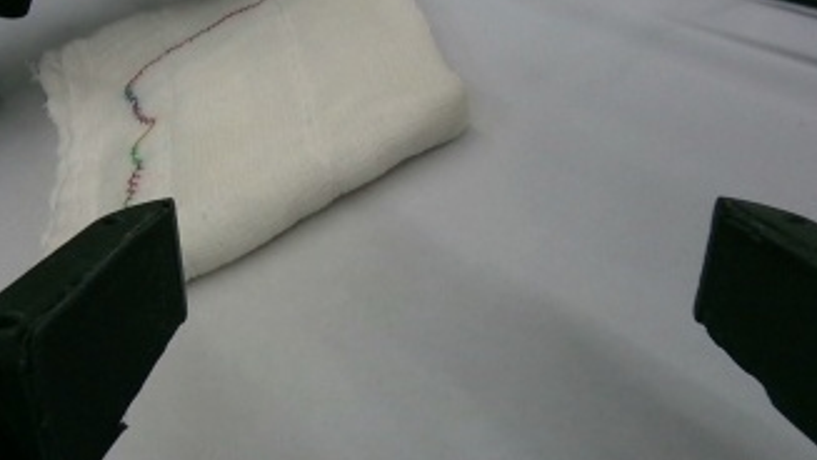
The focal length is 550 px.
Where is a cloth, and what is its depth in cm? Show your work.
Position in the image: (251, 98)
Edges: (53, 195), (428, 29)
Size in pixels = sqrt((428 - 53)^2 + (195 - 29)^2) = 410 px
Actual size ≈ 15.0 cm
Depth = focal length * actual size / size in pixels = 550 * 15.0 / 410 = 20.1 cm
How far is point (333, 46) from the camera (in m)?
0.192
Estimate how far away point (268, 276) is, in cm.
16.2
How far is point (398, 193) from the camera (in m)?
0.169
